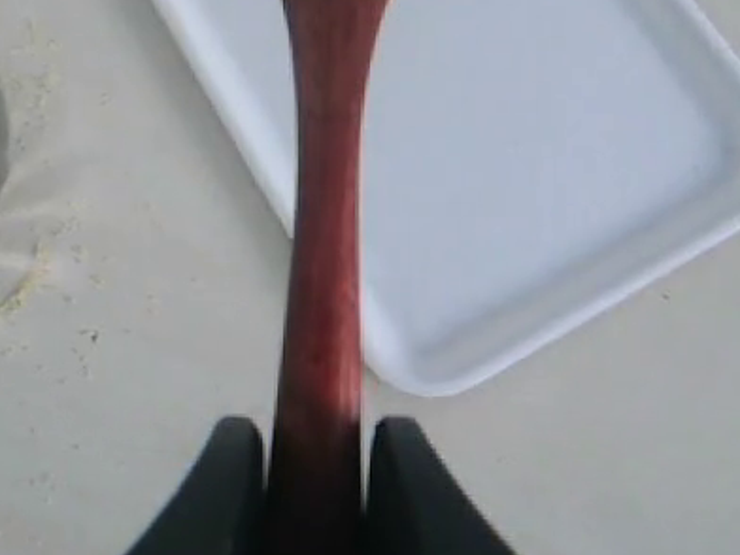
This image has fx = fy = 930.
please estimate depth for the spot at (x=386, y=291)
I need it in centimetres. 38.8 cm
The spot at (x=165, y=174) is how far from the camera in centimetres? 40.3 cm
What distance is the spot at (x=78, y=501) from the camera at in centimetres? 37.4 cm
